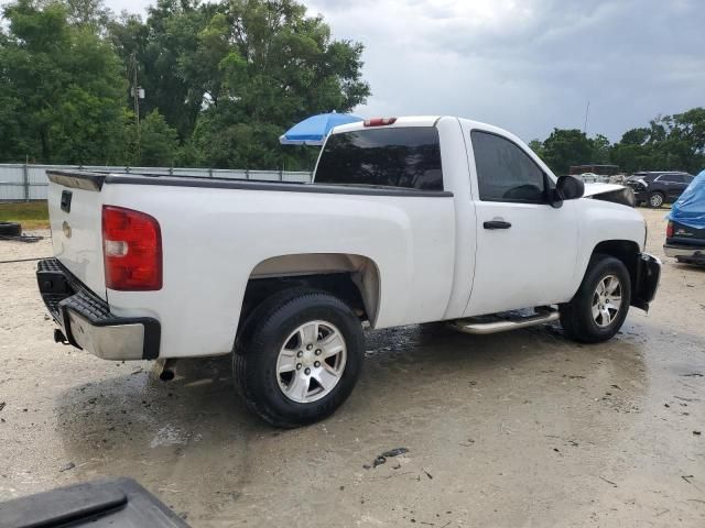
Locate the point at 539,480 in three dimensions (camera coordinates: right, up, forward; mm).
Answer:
(995, -1154, 3121)

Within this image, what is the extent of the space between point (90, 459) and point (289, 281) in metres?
1.53

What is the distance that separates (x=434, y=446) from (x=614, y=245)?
3.33 metres

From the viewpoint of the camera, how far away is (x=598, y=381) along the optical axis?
4633 millimetres

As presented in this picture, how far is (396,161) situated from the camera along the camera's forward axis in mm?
4570

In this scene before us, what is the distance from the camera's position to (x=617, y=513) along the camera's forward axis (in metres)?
2.84

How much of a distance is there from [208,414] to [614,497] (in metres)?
2.47

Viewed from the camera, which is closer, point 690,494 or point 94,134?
point 690,494

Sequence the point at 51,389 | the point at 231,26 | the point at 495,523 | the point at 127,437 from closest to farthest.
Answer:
the point at 495,523 < the point at 127,437 < the point at 51,389 < the point at 231,26

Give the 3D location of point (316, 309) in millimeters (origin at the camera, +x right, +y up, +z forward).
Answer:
(-216, -276, 3537)

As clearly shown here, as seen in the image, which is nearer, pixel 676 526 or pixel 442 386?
pixel 676 526

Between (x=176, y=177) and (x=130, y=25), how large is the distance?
52.5 meters

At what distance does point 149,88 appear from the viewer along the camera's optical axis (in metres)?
49.4

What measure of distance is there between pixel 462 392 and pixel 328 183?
2109 mm

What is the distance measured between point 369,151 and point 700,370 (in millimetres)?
3404

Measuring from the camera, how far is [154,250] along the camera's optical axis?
115 inches

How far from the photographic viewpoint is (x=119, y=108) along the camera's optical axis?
1222 inches

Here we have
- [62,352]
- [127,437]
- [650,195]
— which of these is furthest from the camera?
[650,195]

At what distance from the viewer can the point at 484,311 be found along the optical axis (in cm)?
455

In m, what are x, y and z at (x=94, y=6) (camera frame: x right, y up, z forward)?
(-20.77, 20.77, 47.09)

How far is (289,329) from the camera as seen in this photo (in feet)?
11.3

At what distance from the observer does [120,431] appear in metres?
3.62

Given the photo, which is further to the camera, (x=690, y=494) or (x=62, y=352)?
(x=62, y=352)
